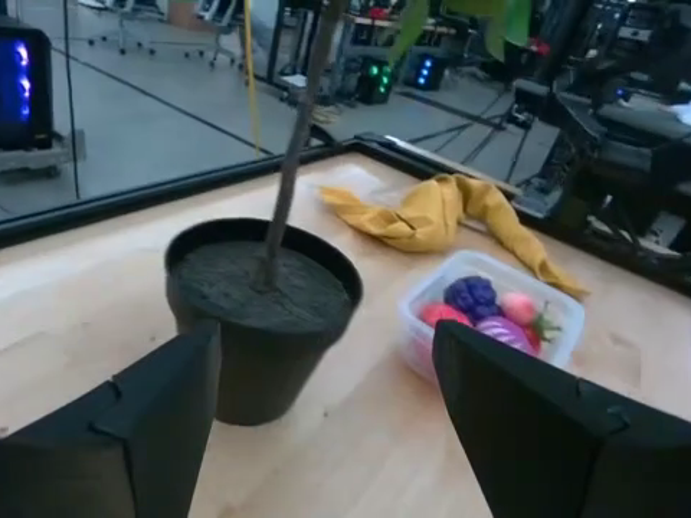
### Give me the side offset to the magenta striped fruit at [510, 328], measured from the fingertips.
right by 16.6 cm

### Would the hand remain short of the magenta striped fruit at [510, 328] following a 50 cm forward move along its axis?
no

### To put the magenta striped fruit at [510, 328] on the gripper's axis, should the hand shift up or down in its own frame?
down

